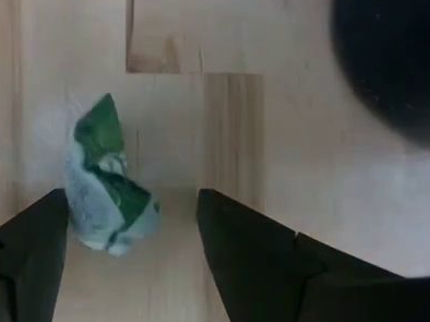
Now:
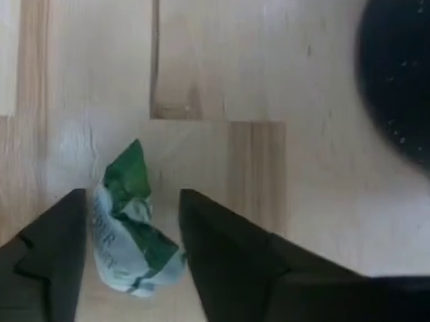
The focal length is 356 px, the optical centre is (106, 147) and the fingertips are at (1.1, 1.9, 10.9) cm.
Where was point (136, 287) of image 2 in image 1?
[113, 243]
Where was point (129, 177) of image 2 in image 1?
[102, 131]
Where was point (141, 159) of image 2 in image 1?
[114, 113]
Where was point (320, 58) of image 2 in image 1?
[295, 12]
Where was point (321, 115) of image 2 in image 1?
[298, 66]
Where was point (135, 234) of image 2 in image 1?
[109, 186]
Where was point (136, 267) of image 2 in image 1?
[111, 221]
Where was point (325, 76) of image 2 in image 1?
[301, 29]
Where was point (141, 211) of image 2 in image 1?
[115, 165]
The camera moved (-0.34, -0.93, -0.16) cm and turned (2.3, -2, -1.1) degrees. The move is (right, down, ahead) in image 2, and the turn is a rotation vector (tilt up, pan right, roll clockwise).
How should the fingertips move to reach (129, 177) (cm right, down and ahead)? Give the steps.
Match in image 1: (102, 131)
Lens distortion: small
Without the rotation = (102, 131) rotated by (-2.3, 2, 1.1) degrees = (115, 145)
Parallax in y = 145 - 177 = -32 px
Pixels from centre = 145 - 147 = -2 px
Depth = (focal length * move down - pixels from centre * move ahead) / parallax = (356 * (-0.93) - (-2) * (-0.16)) / (-32) = (-331.08 - 0.32) / (-32) = -331.4 / (-32) = 10.4 cm
Right of the camera = (x - centre x) * depth / focal length = (129 - 106) * 10.4 / 356 = 0.7 cm
Down from the camera = (y - centre y) * depth / focal length = (177 - 147) * 10.4 / 356 = 0.9 cm
Offset = (right, down, depth) - fingertips = (0.7, 0.9, 10.4) - (1.1, 1.9, 10.9) = (-0.4, -1.0, -0.5) cm
Between the fingers? maybe
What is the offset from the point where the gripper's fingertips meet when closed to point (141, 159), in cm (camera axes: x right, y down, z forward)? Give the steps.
Match in image 1: (114, 113)
Lens distortion: small
Without the rotation = (114, 113) rotated by (-2.3, 2, 1.1) degrees = (127, 128)
Parallax in y = 128 - 159 = -31 px
Pixels from centre = 128 - 147 = -19 px
Depth = (focal length * move down - pixels from centre * move ahead) / parallax = (356 * (-0.93) - (-19) * (-0.16)) / (-31) = (-331.08 - 3.04) / (-31) = -334.12 / (-31) = 10.8 cm
Right of the camera = (x - centre x) * depth / focal length = (141 - 106) * 10.8 / 356 = 1.1 cm
Down from the camera = (y - centre y) * depth / focal length = (159 - 147) * 10.8 / 356 = 0.4 cm
Offset = (right, down, depth) - fingertips = (1.1, 0.4, 10.8) - (1.1, 1.9, 10.9) = (0.0, -1.5, -0.1) cm
Between the fingers? maybe
